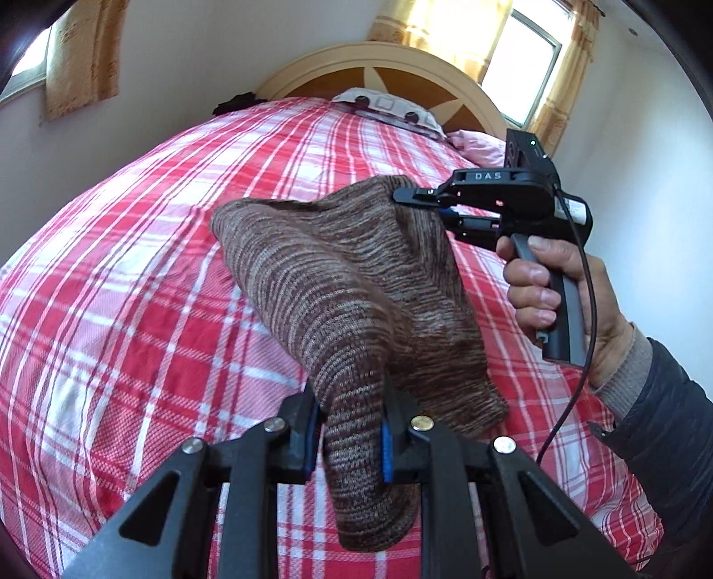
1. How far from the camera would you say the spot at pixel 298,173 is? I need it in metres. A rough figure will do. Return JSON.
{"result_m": 0.43}
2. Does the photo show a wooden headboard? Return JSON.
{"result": true}
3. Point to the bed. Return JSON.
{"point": [134, 267]}
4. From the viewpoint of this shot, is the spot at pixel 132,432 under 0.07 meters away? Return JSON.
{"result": false}
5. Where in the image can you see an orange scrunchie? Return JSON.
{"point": null}
